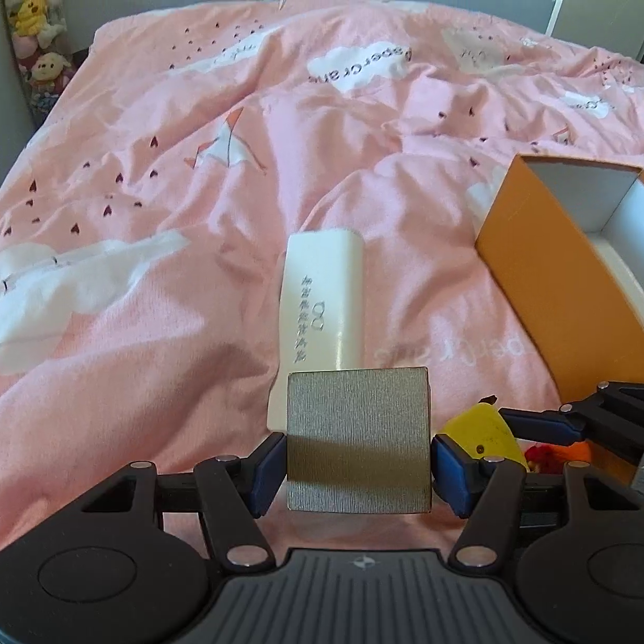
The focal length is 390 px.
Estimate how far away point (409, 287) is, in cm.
29.8
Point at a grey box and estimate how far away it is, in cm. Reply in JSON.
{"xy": [357, 428], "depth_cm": 14.4}
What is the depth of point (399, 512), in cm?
13.3
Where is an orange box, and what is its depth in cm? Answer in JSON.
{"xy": [586, 246], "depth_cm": 23.9}
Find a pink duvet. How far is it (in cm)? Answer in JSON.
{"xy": [116, 336], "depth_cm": 19.3}
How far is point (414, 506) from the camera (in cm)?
13.2
